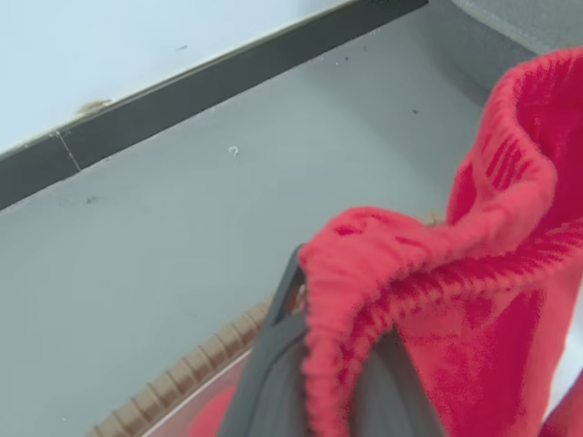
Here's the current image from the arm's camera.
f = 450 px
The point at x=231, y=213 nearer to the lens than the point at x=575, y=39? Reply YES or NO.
NO
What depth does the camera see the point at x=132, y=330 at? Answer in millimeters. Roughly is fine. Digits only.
318
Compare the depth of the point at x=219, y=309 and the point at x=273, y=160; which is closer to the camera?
point at x=219, y=309
